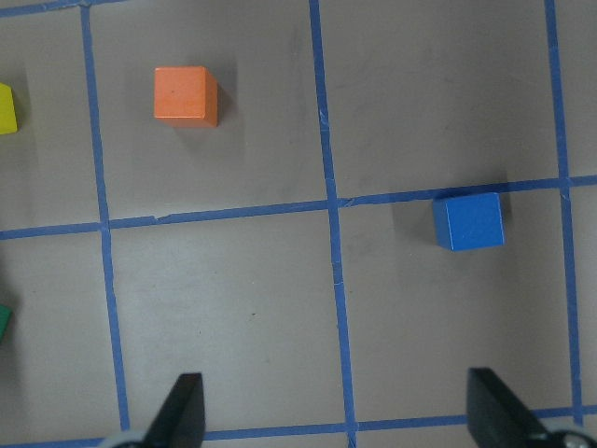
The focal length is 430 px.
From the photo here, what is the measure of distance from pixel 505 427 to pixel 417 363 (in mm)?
358

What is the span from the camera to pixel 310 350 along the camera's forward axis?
1.515 ft

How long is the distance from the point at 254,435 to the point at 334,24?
44.2 centimetres

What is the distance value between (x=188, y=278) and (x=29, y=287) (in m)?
0.178

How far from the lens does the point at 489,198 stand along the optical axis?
0.398m

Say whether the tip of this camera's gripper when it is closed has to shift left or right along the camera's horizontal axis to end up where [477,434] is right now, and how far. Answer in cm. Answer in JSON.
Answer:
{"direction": "right", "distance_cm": 4.5}

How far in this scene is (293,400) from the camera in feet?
1.525

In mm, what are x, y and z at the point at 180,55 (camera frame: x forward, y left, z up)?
(456, 126, 177)

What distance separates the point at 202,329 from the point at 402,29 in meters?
0.376

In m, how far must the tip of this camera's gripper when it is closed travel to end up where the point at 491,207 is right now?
0.298

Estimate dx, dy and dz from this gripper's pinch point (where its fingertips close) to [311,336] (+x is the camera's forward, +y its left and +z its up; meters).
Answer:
(0.301, 0.000, -0.062)

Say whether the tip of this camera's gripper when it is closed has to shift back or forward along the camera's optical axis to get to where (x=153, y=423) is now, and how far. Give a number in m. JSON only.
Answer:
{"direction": "back", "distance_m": 0.046}

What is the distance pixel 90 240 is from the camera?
1.536 feet

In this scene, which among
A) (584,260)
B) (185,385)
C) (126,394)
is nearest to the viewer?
(185,385)

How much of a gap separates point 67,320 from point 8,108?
234 mm

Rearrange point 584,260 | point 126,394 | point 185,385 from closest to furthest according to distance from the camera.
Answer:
point 185,385
point 584,260
point 126,394

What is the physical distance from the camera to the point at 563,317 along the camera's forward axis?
17.62 inches

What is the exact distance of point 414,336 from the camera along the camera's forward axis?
456 mm

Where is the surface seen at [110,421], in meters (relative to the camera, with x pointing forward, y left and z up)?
(0.476, 0.209, -0.217)

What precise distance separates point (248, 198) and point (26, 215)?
0.244 m

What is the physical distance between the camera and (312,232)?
0.457 metres

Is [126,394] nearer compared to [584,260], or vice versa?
[584,260]

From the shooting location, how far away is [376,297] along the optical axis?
1.496 feet

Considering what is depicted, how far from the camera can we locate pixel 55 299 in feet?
1.551

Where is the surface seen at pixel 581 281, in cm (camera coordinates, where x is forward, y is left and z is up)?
(44.5, -29.0, -5.9)

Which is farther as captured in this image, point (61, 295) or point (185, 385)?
point (61, 295)
